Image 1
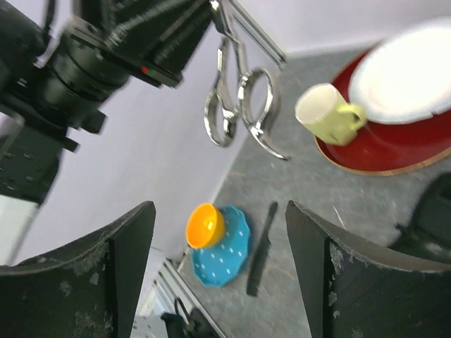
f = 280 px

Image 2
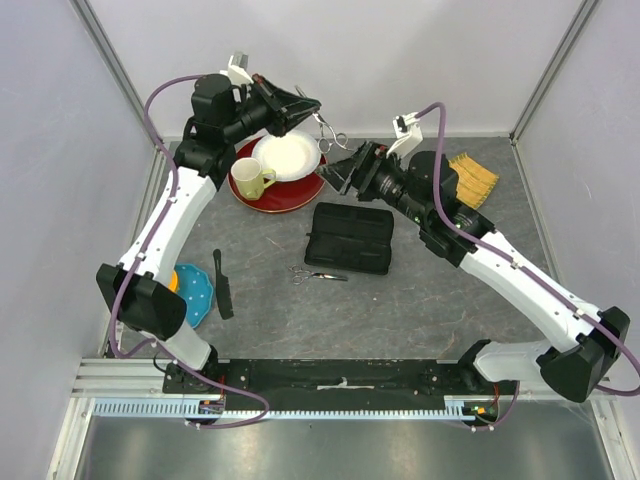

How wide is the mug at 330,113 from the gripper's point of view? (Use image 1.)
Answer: 3.3 inches
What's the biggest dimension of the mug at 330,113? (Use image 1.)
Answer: 5.0 inches
